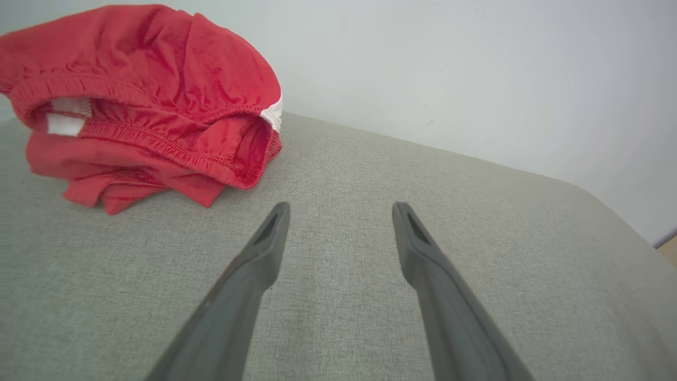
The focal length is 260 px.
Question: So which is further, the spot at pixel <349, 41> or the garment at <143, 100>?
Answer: The spot at pixel <349, 41>

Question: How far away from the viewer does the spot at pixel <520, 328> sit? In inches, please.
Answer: 8.6 inches

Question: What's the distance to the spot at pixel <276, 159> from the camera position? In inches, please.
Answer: 11.6 inches

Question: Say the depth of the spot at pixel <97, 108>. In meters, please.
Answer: 0.173 meters

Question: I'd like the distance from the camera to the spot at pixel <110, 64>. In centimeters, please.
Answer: 16.7 centimeters

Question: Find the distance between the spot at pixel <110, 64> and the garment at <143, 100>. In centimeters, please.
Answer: 2.8 centimeters

